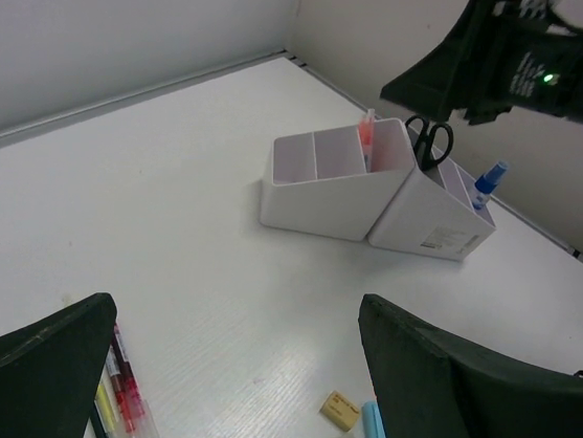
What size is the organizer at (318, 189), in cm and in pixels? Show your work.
Real span ≈ 16.9 cm
Opposite edges: (261, 199), (408, 173)
Apparent span = √((408 − 261)² + (199 − 173)²) = 149 px
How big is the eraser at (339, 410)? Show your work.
Real span ≈ 3.3 cm
Opposite edges: (326, 400), (355, 422)
Apparent span = √((355 − 326)² + (422 − 400)²) = 36 px
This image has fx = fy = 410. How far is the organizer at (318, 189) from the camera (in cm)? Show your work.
Depth = focal length × real span / apparent span = 410 × 16.9 / 149 = 46.5 cm
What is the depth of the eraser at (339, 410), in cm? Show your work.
Depth = focal length × real span / apparent span = 410 × 3.3 / 36 = 37.6 cm
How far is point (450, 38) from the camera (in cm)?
33.1
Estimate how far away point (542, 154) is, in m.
0.666
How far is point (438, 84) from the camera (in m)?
0.353
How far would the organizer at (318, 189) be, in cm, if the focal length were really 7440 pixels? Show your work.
Depth = focal length × real span / apparent span = 7440 × 16.9 / 149 = 843.9 cm
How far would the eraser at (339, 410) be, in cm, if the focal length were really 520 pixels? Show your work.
Depth = focal length × real span / apparent span = 520 × 3.3 / 36 = 47.7 cm
